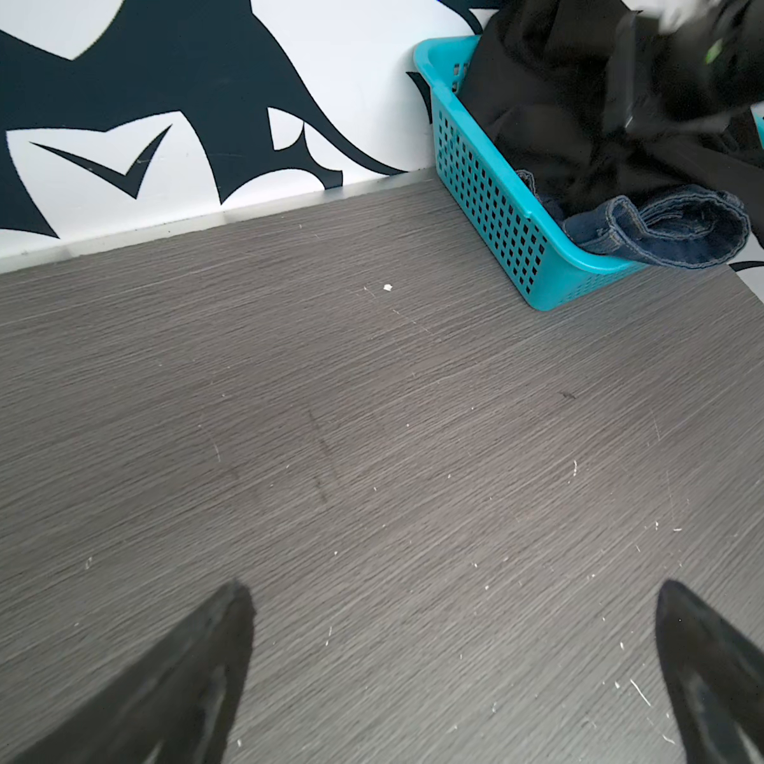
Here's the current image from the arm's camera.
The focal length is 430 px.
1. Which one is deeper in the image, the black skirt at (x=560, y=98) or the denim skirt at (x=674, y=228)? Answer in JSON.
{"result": "black skirt"}
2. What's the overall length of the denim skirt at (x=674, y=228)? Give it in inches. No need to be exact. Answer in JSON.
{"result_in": 5}
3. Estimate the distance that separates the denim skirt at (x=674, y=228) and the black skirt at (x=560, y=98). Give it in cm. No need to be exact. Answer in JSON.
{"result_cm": 16}
